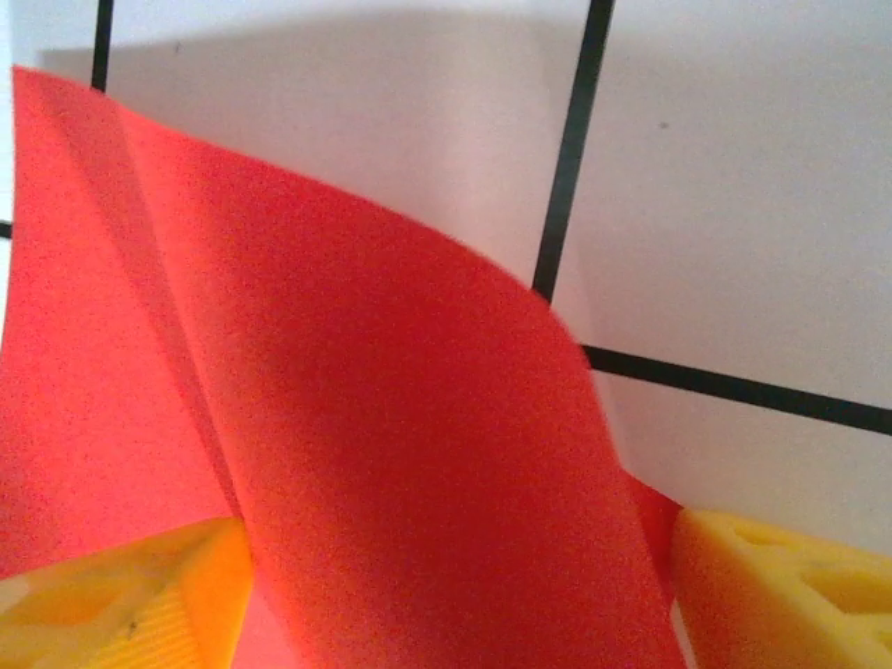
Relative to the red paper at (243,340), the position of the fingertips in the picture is lower.
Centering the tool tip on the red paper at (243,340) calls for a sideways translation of 40 mm left.
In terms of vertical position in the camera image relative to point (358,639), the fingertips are further up.
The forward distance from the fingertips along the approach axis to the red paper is 24 mm.
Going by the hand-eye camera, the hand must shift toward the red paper up.
